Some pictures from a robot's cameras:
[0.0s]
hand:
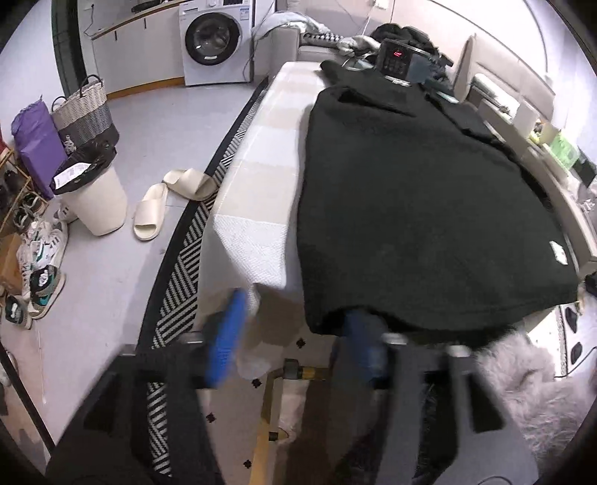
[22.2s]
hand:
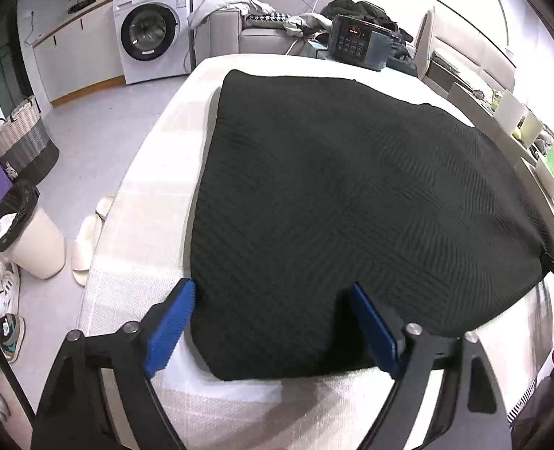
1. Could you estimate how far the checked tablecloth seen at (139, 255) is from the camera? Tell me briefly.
13.9 cm.
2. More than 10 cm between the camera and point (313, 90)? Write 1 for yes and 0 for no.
1
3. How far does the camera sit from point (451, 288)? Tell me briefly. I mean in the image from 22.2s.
I'd estimate 12.3 cm.
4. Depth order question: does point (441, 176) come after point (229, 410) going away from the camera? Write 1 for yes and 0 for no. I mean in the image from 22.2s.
1
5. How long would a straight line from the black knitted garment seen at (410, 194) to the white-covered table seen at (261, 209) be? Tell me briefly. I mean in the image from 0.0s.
I get 14.9 cm.
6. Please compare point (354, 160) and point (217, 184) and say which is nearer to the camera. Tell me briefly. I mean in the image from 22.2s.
Point (217, 184) is closer.
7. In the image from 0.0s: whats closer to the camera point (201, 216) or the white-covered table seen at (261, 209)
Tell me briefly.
The white-covered table seen at (261, 209) is nearer.
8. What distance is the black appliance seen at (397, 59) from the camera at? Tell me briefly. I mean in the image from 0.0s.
About 77.5 cm from the camera.
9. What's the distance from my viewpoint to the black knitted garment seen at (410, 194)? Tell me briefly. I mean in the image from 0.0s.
Roughly 20.8 cm from the viewpoint.
